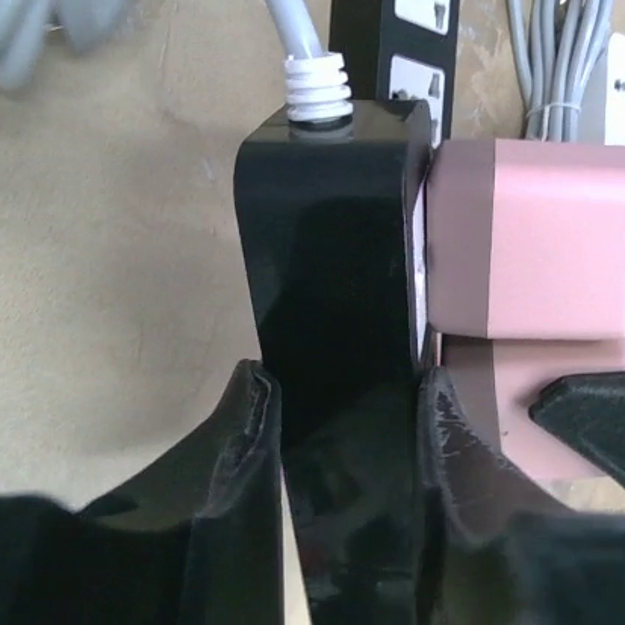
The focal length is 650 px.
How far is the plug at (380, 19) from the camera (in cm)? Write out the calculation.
Physical size ≈ 5.5 cm
Edge pixels: (331, 17), (457, 24)
Size in the image = √((457 - 331)² + (24 - 17)²) = 126 px
Distance = focal length × physical size / size in the image = 650 × 5.5 / 126 = 28.4 cm
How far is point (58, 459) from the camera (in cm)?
21.1
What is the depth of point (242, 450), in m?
0.092
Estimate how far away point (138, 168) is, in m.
0.221
